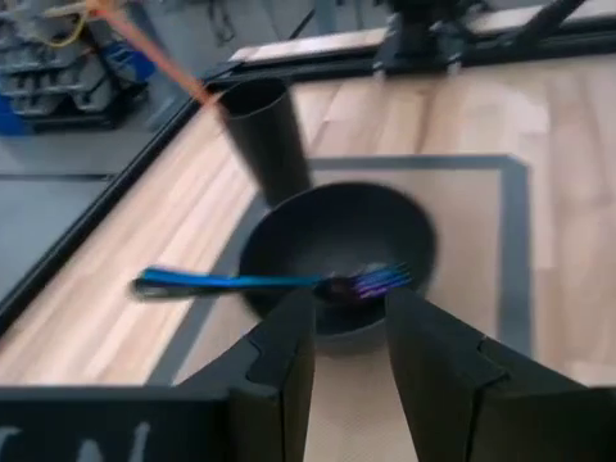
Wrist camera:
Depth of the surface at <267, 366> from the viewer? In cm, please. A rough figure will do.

6 cm.

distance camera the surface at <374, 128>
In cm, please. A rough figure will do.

54 cm.

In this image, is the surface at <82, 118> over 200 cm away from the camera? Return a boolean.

True

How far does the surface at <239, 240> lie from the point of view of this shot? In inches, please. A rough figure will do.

18 in.

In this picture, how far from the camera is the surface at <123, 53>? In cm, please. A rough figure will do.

334 cm.

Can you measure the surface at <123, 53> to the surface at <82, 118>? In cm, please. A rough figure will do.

66 cm.

